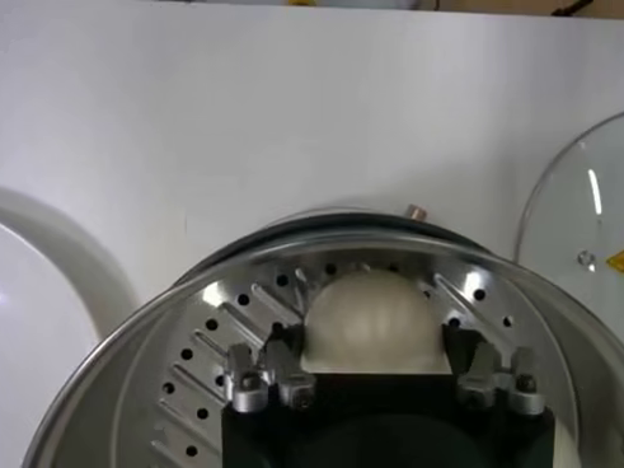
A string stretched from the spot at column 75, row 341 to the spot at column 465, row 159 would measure 38 centimeters.
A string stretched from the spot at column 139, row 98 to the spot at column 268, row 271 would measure 23 centimeters.
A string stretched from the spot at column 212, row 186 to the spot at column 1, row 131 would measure 18 centimeters.
